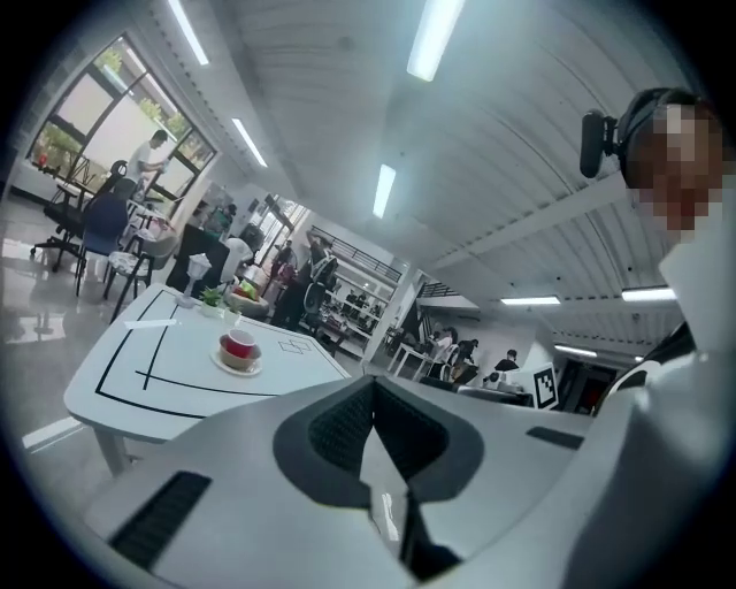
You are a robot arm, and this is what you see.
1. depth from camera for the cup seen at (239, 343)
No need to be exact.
1 ft
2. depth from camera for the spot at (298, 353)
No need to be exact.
2 ft
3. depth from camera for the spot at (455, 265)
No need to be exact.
11 ft
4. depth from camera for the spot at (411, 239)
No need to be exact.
12 ft
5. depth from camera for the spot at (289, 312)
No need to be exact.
8 ft
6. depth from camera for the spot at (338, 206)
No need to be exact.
12 ft
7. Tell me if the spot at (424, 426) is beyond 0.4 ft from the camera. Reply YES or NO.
NO
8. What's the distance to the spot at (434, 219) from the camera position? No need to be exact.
9 ft
